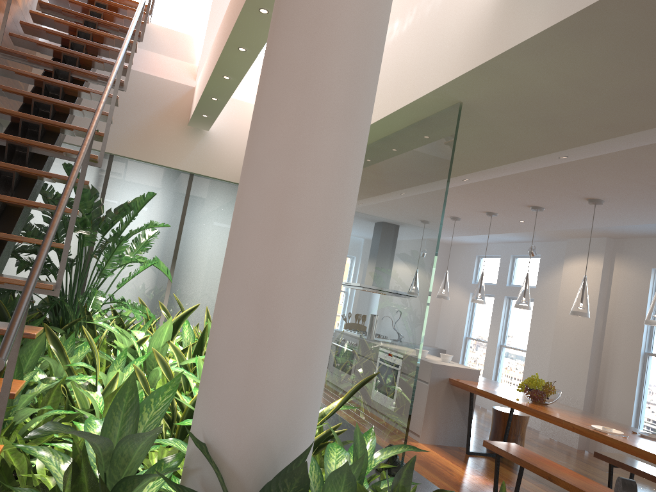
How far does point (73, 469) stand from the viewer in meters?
1.43

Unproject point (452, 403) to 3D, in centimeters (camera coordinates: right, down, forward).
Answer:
(132, 168, 603)

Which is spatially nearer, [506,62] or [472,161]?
[506,62]

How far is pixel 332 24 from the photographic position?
1.45m

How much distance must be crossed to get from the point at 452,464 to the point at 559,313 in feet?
11.3

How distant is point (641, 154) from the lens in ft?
11.4

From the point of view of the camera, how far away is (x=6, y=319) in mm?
3330

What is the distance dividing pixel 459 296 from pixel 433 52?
8.37 m

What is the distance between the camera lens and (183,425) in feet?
7.55

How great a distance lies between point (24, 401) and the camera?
7.57ft

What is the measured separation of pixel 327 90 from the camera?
143 cm

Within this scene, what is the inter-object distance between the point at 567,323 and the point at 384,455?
6.28 meters

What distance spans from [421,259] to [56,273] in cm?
264

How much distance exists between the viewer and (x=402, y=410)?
2.41m

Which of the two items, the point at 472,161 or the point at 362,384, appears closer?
the point at 362,384

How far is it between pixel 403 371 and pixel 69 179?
1.54 m

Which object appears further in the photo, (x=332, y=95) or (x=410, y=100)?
(x=410, y=100)

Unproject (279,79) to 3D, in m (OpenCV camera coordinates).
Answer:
(-0.12, -0.43, 1.46)

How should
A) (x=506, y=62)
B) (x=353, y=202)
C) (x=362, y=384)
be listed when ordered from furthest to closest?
(x=362, y=384), (x=506, y=62), (x=353, y=202)

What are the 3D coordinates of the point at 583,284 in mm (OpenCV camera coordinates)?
(2127, 318, 4733)

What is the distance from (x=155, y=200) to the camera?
5.48 meters

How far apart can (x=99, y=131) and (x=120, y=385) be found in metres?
3.38

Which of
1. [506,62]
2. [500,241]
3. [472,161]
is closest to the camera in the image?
[506,62]
